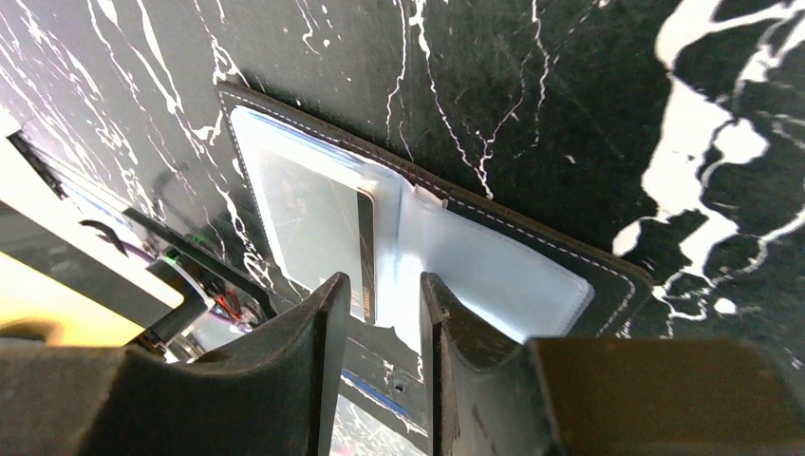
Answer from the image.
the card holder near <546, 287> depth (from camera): 11.8cm
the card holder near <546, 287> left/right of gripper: right
